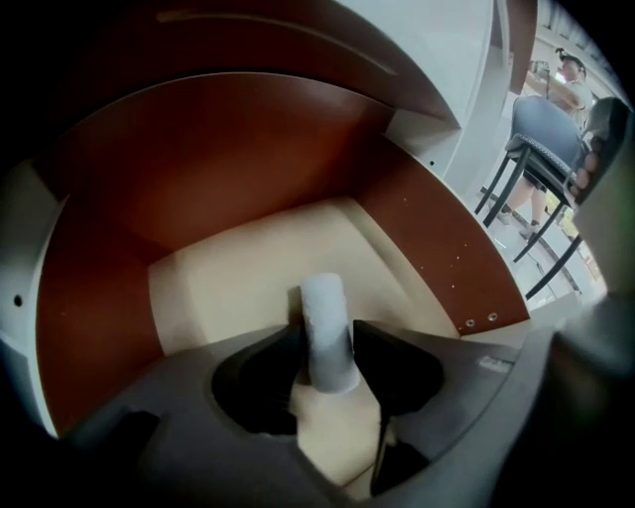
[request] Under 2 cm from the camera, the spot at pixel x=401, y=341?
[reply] No
